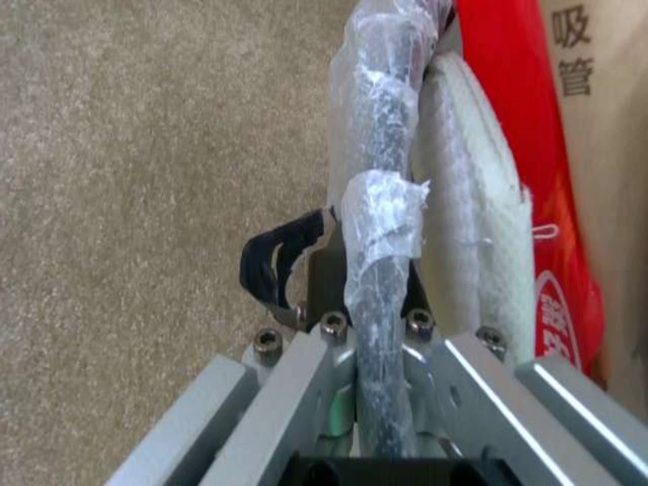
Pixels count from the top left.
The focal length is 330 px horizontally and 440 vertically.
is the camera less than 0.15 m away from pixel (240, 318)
no
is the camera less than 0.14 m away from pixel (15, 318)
no
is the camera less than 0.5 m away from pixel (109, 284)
yes
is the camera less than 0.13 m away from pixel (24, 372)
no
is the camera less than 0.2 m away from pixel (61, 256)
no
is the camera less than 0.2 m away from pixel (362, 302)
yes
